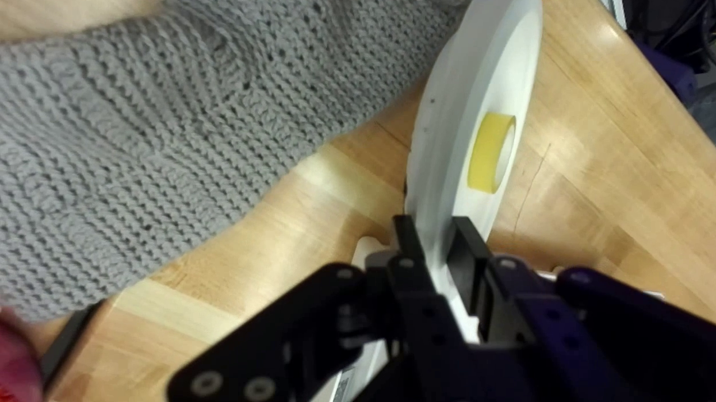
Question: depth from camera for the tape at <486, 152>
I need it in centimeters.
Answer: Around 19.8 cm.

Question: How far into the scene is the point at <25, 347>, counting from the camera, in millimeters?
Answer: Approximately 243 mm.

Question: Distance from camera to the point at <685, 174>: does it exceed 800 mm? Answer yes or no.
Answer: No

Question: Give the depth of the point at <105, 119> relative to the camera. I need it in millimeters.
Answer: 184 mm or so.

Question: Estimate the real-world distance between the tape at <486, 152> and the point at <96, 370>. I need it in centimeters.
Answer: About 26.8 cm, straight-line.

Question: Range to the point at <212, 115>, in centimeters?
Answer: It's about 21.8 cm away.

